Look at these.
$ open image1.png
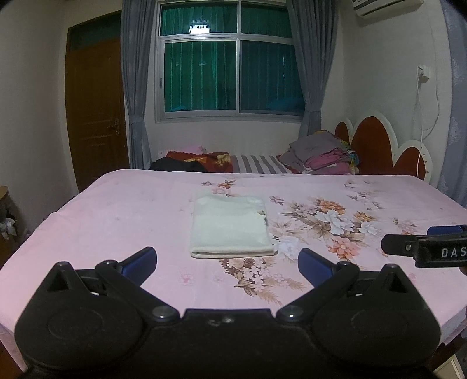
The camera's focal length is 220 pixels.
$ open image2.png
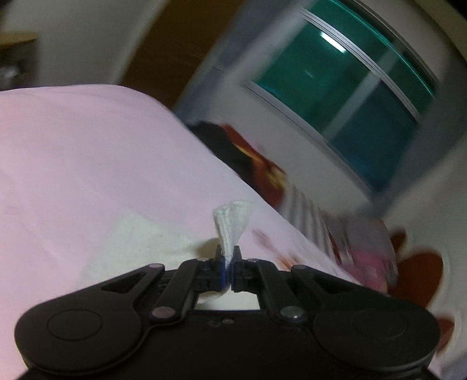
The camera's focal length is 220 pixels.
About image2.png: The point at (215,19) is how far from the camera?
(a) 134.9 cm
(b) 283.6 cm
a
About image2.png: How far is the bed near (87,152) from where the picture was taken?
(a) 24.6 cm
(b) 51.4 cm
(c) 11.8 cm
a
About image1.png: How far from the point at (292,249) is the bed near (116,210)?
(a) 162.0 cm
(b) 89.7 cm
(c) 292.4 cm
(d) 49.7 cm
d
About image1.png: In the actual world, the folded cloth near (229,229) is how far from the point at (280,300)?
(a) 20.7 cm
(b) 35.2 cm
a
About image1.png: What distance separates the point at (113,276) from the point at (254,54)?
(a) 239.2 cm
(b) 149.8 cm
a
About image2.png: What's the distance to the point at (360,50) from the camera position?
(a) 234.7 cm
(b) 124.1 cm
b
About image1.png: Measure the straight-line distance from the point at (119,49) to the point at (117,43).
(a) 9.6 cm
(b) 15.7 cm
a
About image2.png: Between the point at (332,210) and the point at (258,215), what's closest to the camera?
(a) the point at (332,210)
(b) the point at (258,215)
b
